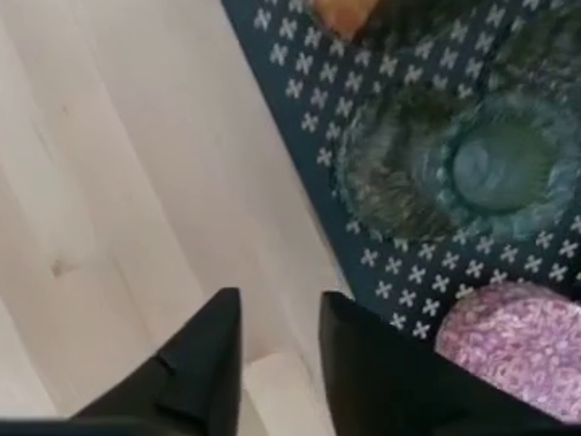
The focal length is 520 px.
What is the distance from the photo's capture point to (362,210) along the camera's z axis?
0.761ft

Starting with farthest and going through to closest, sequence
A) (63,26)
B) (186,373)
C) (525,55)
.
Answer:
(63,26)
(525,55)
(186,373)

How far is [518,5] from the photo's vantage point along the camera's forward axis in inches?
8.99

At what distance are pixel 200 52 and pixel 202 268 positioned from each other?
0.494 ft

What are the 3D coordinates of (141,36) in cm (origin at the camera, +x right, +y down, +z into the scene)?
(-10.3, -12.5, 35.2)

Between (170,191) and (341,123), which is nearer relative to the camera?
(341,123)

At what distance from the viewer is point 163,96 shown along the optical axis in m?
0.357

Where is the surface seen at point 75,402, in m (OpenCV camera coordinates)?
(-0.164, 0.140, 0.380)

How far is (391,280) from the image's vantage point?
9.37 inches

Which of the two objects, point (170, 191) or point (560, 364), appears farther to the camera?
point (170, 191)

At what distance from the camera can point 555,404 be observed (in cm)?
20.7

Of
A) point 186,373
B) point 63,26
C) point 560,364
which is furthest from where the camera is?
point 63,26

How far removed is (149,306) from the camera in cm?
37.4

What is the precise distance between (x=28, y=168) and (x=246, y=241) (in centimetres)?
16.5

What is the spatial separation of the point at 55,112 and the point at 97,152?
41 mm

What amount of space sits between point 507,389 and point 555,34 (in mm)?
138

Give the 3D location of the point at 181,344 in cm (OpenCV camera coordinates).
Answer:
(-1.6, 1.9, 7.5)

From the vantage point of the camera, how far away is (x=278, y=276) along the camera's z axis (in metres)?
0.375

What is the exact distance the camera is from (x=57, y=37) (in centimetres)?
35.0

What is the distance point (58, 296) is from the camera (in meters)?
0.370

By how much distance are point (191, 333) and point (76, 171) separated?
1.036 ft
